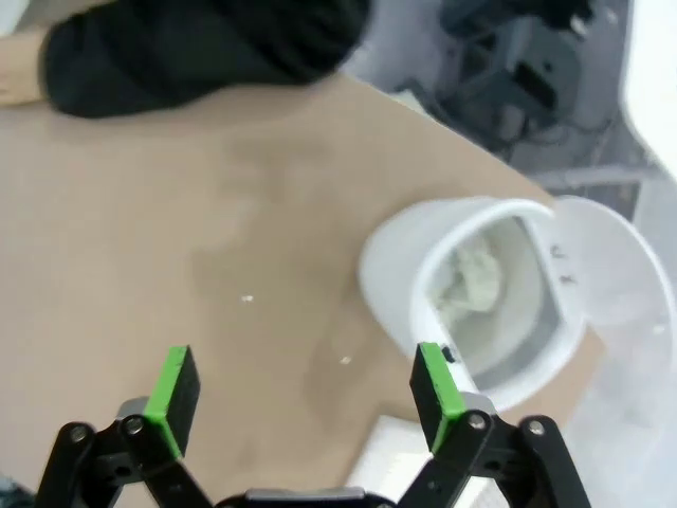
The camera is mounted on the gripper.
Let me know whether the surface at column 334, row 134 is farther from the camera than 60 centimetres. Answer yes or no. No
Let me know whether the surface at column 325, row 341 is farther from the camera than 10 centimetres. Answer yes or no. Yes
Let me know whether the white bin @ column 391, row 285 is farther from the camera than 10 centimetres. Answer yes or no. Yes
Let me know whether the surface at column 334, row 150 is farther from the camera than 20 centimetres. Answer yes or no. Yes
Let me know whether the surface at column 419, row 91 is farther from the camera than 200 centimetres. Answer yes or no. No
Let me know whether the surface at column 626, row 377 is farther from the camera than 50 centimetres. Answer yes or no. Yes
